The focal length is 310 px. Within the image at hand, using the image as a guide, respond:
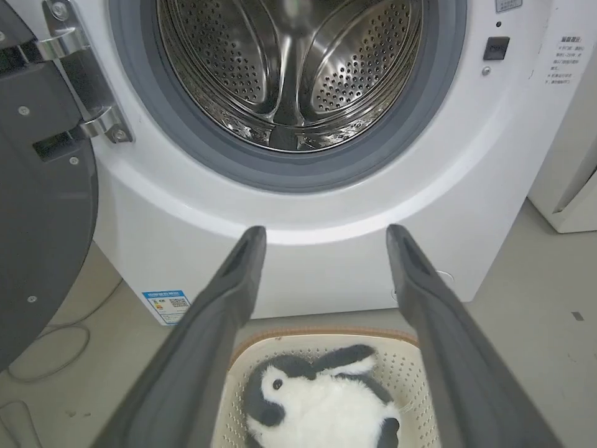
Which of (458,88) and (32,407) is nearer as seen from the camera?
(458,88)

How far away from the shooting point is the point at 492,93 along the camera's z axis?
0.310m

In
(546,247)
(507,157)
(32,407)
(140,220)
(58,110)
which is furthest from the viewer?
(546,247)

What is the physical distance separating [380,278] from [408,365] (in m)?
0.139

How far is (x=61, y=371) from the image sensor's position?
61.0cm

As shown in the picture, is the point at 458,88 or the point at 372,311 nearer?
the point at 458,88

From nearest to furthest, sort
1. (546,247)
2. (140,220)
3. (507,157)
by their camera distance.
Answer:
(507,157) → (140,220) → (546,247)

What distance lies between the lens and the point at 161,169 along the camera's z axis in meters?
0.394

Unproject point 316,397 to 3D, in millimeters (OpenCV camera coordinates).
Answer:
(23, 228, 400)

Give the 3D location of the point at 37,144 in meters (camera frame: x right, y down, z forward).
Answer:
(-0.238, -0.073, 0.292)

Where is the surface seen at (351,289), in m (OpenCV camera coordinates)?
(0.091, 0.115, 0.528)

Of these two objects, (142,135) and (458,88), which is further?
(142,135)

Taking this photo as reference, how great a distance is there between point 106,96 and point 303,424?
0.439 meters

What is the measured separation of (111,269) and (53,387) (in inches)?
10.67

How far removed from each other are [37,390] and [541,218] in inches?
46.37

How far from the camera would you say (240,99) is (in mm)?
712

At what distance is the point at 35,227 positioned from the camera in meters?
0.313

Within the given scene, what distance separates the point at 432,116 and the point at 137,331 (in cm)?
66.7

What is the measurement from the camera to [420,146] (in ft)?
1.180

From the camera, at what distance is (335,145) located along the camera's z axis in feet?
1.452

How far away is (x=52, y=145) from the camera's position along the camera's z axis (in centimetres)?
30.5

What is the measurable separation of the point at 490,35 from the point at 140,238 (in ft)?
1.618

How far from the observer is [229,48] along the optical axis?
0.649 metres
